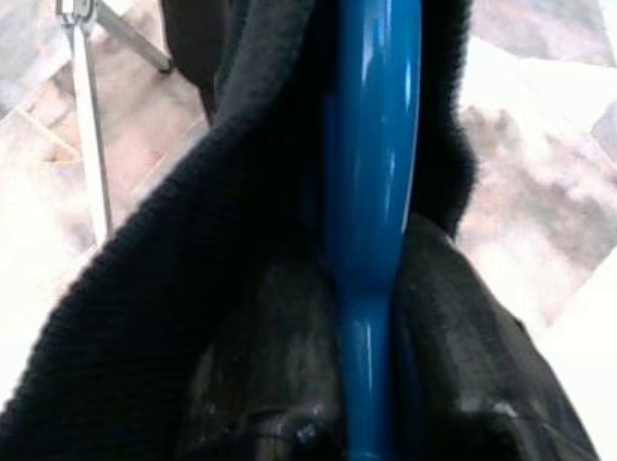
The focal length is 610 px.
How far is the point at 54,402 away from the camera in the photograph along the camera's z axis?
0.063 meters

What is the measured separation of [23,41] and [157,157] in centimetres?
45.9

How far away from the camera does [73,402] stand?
0.064 m

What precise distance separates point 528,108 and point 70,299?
1.116 metres

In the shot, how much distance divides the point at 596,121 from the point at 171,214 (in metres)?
1.130

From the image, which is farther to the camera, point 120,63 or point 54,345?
point 120,63

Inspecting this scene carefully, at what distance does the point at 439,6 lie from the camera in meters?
0.081

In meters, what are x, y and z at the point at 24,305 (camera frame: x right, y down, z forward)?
(-0.418, 0.109, 0.847)

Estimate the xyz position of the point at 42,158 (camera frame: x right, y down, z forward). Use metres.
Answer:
(-0.460, -0.125, 1.009)

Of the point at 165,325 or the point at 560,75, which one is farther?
the point at 560,75

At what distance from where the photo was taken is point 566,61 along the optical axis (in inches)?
45.38

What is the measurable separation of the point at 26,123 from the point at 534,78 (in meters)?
0.917

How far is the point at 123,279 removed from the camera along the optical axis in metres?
0.065

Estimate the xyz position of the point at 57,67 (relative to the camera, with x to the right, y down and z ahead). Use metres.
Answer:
(-0.491, -0.318, 1.148)

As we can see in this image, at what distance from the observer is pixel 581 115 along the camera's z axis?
3.523 ft

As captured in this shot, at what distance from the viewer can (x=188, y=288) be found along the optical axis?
0.070 metres

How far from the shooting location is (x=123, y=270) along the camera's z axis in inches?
2.57

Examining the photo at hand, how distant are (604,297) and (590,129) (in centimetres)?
32.4

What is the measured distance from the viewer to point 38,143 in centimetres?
103.0

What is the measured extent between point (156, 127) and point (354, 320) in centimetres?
104.0

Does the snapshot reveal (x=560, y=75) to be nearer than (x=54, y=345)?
No
